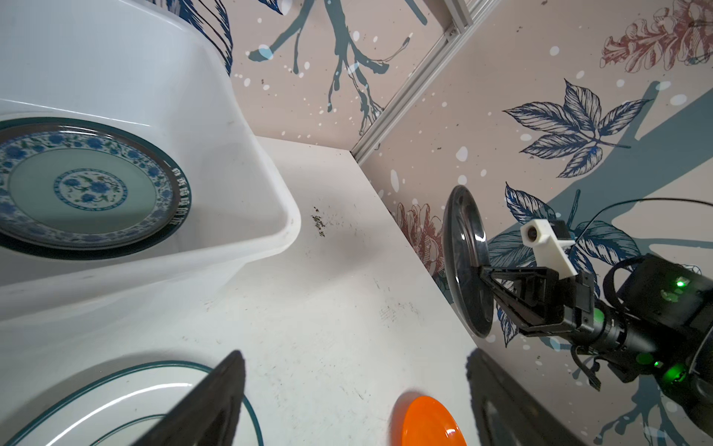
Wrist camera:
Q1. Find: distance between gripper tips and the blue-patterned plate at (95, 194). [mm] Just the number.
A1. 330

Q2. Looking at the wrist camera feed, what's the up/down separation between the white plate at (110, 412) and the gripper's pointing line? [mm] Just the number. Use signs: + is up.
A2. -124

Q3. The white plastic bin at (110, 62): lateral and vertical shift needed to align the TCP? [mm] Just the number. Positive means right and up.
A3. -279, +108

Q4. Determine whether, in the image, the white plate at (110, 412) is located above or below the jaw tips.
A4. below

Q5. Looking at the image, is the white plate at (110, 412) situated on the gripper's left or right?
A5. left

